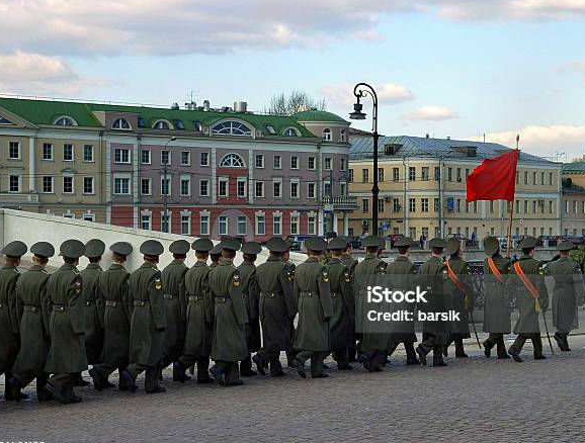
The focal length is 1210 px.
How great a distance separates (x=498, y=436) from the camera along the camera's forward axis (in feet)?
36.5

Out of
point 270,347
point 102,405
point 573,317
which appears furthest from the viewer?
point 573,317

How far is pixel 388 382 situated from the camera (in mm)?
15564

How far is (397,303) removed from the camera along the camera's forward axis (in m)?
17.4

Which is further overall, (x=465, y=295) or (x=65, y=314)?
(x=465, y=295)

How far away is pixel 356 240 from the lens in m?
75.9

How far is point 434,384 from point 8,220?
2685 cm

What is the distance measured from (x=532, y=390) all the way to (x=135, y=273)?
5.06 metres

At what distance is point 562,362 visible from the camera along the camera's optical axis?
17954 mm

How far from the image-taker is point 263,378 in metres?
16.4

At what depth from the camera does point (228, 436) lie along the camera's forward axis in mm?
11333

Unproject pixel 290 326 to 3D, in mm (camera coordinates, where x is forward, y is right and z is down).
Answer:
(16839, -21, 1460)

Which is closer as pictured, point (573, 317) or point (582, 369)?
point (582, 369)

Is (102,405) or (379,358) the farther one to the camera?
(379,358)

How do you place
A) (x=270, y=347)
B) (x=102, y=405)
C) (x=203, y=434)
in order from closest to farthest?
(x=203, y=434) → (x=102, y=405) → (x=270, y=347)

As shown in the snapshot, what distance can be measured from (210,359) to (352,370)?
2.21 m

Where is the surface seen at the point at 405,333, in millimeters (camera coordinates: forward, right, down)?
(17704, 1655, 1640)

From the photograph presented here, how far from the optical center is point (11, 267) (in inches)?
562

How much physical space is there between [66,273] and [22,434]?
2.84 meters

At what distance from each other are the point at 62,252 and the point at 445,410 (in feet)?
16.2

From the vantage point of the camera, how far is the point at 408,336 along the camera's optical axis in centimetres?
1773

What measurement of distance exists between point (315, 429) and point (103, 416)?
2484 millimetres

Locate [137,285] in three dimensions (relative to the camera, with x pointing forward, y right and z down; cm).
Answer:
(1493, -192, 79)
